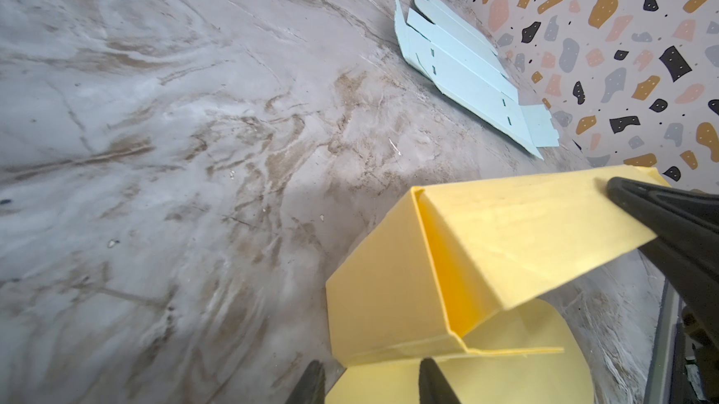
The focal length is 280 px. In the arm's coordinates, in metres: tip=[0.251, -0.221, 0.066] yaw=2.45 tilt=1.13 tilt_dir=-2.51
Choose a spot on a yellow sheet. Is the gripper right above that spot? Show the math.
Yellow sheet: at (526, 398)
Where the gripper would land: (313, 395)
Offset right in the image ~ 0.157 m
Offset up in the image ~ 0.004 m
Image right, in the arm's axes = (cos(yaw), sin(yaw)) = (cos(2.45), sin(2.45)) = (-0.770, 0.638)
Image up, in the arm's axes = (-sin(yaw), cos(yaw)) = (-0.638, -0.770)
Move = offset right * image right + offset up * image up = 0.157 * (-0.770, 0.638) + 0.004 * (-0.638, -0.770) = (-0.123, 0.097) m
New position = tip + move = (0.251, -0.221) + (-0.123, 0.097) = (0.128, -0.124) m
Distance to move = sqrt((-0.123)**2 + 0.097**2) = 0.157 m
Lined up (within 0.02 m)? 0.157 >= 0.02, so no
